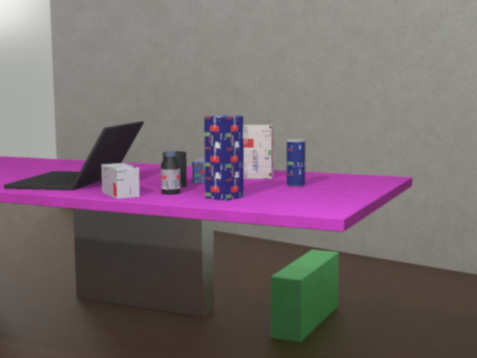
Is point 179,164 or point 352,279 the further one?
point 352,279

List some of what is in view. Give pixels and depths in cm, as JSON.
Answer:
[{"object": "bottle", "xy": [170, 174], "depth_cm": 188.9}]

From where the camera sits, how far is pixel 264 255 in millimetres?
5000

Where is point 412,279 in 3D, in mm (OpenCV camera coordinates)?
(1075, 619, 4379)

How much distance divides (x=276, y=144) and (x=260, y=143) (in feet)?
10.453

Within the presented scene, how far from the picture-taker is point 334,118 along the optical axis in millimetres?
5006

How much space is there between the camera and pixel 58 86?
22.696ft

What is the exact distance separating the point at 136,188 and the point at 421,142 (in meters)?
3.128

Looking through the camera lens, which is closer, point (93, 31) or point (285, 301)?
point (285, 301)

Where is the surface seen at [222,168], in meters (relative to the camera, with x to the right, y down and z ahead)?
(-0.040, -0.027, 1.788)

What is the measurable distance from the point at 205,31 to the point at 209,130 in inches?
157.91

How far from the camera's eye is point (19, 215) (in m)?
6.533

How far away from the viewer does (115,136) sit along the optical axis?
2.049 meters

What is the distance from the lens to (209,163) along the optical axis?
1.811 metres

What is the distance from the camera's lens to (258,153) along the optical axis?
7.150ft

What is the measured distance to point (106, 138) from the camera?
1.981 meters

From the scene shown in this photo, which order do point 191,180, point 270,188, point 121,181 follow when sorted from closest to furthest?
point 121,181 < point 270,188 < point 191,180

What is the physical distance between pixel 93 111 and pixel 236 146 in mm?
5042
